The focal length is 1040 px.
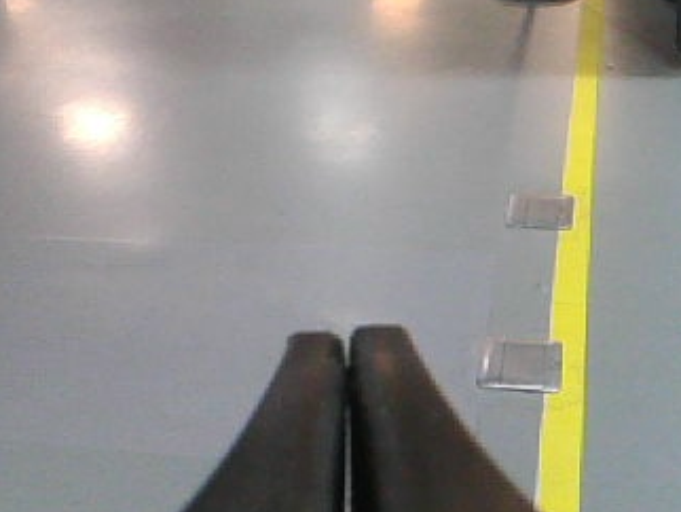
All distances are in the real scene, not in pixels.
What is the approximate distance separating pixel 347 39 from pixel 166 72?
483 millimetres

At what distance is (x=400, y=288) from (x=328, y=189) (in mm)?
378

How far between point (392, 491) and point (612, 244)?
68.66 inches

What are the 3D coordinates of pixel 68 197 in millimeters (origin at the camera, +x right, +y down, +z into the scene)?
(-545, -117, 2102)

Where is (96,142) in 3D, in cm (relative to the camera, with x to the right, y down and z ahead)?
(-54.3, -25.0, 231.3)

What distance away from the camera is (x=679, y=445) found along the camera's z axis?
4.475 ft

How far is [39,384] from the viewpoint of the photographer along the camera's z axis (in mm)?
1601

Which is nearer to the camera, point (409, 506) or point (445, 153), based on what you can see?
point (409, 506)

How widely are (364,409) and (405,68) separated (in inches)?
96.57

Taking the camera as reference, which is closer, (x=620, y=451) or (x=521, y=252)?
(x=620, y=451)

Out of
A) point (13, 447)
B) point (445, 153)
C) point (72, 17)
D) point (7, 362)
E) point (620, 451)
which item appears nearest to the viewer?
point (620, 451)

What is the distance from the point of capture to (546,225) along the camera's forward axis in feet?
6.028

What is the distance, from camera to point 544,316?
5.320 ft

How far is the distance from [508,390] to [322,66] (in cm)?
129.4

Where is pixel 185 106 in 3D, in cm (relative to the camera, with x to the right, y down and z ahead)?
(-36.7, -35.0, 244.2)

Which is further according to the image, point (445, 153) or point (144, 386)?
point (445, 153)

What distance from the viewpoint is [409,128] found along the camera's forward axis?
2.219 m

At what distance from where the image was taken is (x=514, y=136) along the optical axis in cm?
214.0

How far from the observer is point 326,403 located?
99 millimetres

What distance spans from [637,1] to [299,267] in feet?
4.753

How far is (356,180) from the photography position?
204.4 centimetres

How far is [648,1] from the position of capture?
8.942ft

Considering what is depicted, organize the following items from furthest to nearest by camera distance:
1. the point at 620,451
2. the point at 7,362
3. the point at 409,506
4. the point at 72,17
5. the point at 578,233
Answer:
1. the point at 72,17
2. the point at 578,233
3. the point at 7,362
4. the point at 620,451
5. the point at 409,506
